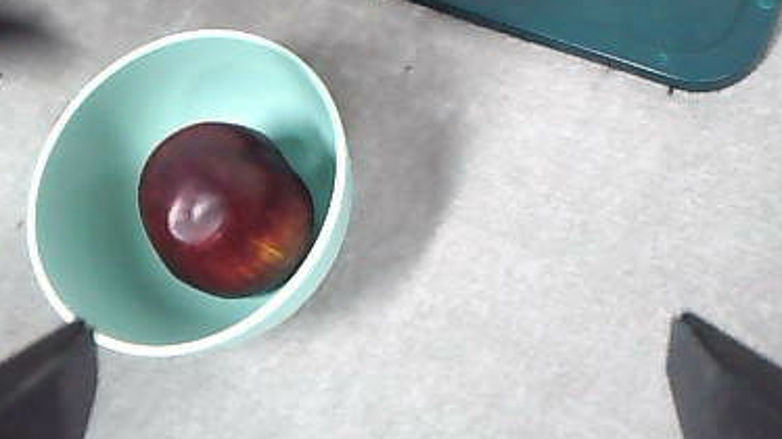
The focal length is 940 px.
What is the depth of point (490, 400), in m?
0.328
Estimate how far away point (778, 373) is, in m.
0.103
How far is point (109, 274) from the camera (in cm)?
36.3
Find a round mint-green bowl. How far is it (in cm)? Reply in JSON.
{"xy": [99, 268], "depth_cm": 36.3}
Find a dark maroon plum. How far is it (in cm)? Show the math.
Position in the image: (224, 205)
Endpoints: (161, 259), (285, 164)
Span in pixels = sqrt((285 - 161)^2 + (259 - 164)^2) = 156 px
Physical span ≈ 5.4 cm
Depth = focal length * physical span / span in pixels = 940 * 5.4 / 156 = 32.5 cm
